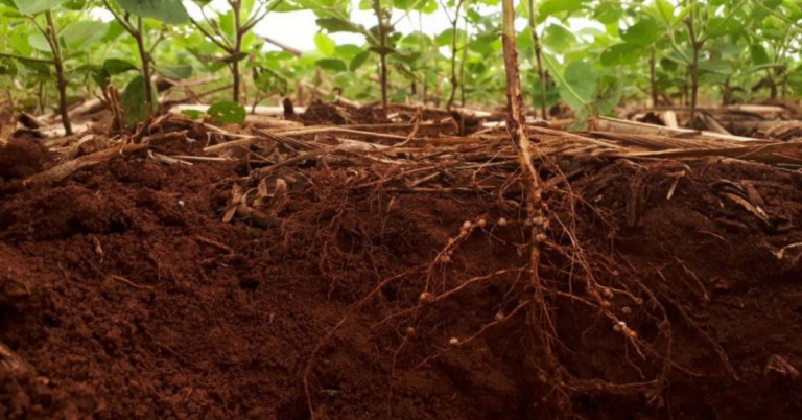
Report the depth value at the green leaf at (136, 101). Use centimeters. 68.7
So how far away from us is the plant stem at (59, 71) in this picture? Use centimeters. 67.3
Depth estimate for the point at (458, 303), please. Use centimeters. 54.3
Give the depth of the point at (698, 177) relative to the camera. Use centimeters. 57.5
Give the depth of the point at (127, 209) relative to the camera. Use centimeters. 54.5
How far does the point at (28, 195) lie from the point of view of this shot? Use centimeters. 53.8
distance the green leaf at (136, 101) and the point at (28, 195)
Use centimeters. 16.4
